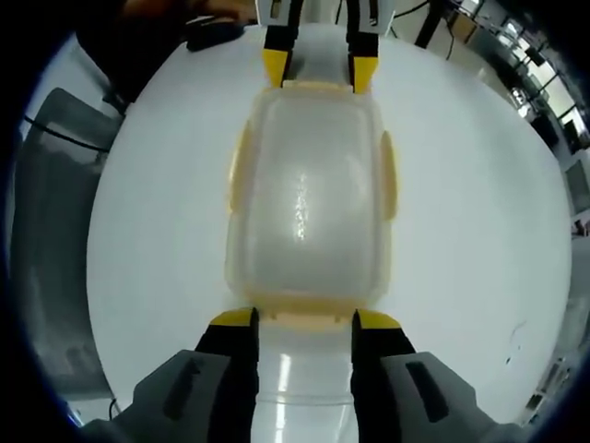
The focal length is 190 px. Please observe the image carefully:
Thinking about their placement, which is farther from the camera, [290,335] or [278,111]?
[278,111]

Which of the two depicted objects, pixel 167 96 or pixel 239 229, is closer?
pixel 239 229

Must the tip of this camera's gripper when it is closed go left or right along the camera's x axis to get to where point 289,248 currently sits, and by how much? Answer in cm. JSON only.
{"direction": "left", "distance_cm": 2.0}

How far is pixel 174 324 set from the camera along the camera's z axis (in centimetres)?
11.8

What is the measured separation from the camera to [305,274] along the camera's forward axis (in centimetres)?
11.9

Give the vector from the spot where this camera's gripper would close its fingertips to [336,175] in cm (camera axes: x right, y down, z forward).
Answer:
(1.2, -8.9, 0.3)

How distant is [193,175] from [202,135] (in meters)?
0.041

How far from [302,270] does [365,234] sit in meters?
0.047

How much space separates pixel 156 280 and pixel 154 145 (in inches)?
5.25

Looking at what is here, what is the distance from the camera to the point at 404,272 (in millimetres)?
125

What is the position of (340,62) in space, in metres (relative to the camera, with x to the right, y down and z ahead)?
(0.043, -0.186, 0.163)

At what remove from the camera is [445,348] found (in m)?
0.113

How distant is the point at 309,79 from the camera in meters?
0.155

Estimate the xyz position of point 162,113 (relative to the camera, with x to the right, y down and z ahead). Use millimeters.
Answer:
(-161, -127, 153)

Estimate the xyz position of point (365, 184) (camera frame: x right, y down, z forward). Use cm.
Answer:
(4.4, -2.8, 13.0)

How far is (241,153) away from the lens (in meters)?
0.134

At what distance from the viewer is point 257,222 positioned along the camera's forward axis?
0.126 meters

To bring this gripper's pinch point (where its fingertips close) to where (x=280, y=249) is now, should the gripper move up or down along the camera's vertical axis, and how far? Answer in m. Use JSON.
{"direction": "up", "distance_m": 0.040}

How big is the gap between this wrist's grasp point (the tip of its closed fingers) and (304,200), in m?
0.072

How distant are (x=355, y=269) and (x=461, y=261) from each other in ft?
0.340

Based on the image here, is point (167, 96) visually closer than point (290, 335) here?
No

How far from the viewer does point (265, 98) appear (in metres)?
0.146

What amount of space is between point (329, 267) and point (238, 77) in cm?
20.8

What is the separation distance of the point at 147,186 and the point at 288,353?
186 millimetres

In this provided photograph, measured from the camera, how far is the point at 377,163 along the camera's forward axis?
0.134 metres
